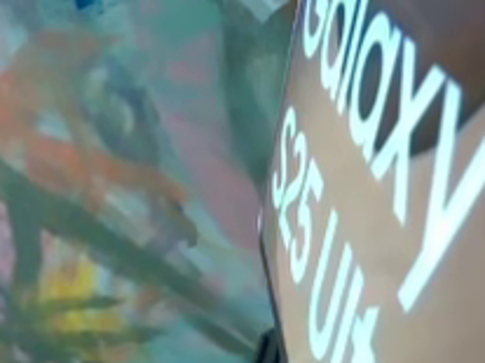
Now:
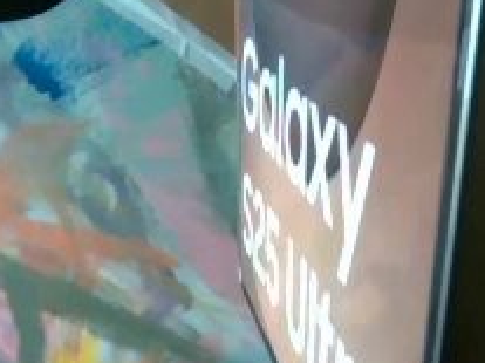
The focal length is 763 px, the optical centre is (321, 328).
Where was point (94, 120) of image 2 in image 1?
[120, 36]
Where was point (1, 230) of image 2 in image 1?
[8, 140]
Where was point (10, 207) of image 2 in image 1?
[21, 117]
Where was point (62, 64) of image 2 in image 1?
out of view
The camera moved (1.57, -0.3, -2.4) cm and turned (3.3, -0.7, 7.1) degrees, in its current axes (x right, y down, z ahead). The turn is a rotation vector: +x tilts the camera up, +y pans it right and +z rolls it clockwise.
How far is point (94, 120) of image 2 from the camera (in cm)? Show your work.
Same point in image 1: (120, 36)
Lens distortion: small
Corrected for the turn = (120, 36) rotated by (-3.3, 0.7, -7.1) degrees = (103, 112)
Disparity in x = 103 - 94 = 9 px, too small to triangulate
Depth ≈ 85.2 cm
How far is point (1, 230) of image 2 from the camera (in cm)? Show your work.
Same point in image 1: (8, 140)
Lens distortion: small
Corrected for the turn = (8, 140) rotated by (-3.3, 0.7, -7.1) degrees = (4, 225)
Disparity in y = 225 - 230 = -5 px, too small to triangulate
Depth ≈ 99.8 cm
